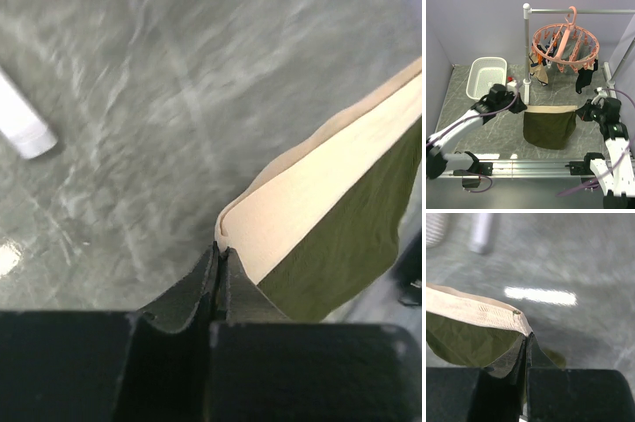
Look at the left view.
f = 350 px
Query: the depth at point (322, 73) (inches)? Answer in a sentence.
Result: The camera is 17.4 inches from point (322, 73).
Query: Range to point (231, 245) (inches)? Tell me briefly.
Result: Roughly 6.2 inches.
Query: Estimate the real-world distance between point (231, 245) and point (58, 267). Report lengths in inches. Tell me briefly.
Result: About 7.9 inches, straight-line.
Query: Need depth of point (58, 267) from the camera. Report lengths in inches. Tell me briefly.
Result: Somewhere near 11.8 inches.
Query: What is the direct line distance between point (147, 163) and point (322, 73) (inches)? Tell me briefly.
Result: Looks like 10.5 inches.
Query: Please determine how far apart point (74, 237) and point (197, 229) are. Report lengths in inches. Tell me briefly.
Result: Around 4.5 inches.
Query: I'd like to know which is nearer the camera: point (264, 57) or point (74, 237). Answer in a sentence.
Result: Point (74, 237) is closest.
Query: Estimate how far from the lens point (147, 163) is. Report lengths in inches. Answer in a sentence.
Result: Point (147, 163) sits about 13.4 inches away.
